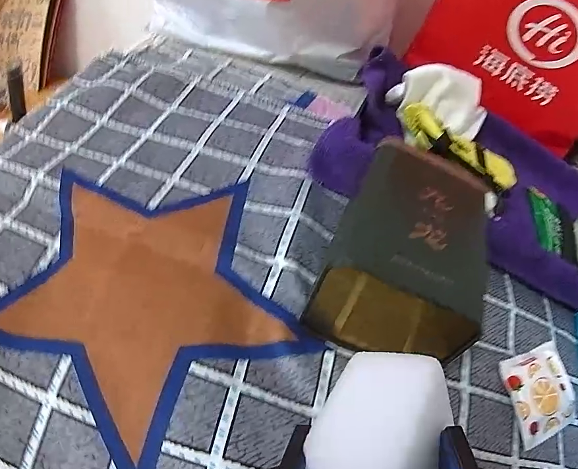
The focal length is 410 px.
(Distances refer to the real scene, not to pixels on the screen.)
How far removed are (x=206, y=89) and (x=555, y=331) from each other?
354 mm

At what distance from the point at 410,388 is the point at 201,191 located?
0.198m

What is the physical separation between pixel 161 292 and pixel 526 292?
265mm

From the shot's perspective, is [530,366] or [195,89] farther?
[195,89]

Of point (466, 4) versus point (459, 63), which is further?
point (459, 63)

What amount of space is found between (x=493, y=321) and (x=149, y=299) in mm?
222

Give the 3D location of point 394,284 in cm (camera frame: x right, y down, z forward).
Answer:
(4.5, 2.1, 16.8)

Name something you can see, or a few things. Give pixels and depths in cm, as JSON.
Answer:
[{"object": "white rectangular foam sponge block", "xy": [385, 457], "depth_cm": 8.5}, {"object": "dark box", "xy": [408, 253], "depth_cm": 18.1}]

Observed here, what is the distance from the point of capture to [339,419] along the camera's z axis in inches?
3.90

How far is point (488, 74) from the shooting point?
15.15 inches

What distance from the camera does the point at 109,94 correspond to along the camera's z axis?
1.003 ft

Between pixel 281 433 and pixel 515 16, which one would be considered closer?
pixel 281 433

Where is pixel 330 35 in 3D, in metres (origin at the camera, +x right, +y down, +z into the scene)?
(0.029, -0.194, 0.359)

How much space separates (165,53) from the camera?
1.195 ft

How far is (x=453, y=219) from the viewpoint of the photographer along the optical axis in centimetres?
20.8

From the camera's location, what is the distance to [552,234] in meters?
0.335

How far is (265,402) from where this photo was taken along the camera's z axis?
180mm

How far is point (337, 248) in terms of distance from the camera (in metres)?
0.182
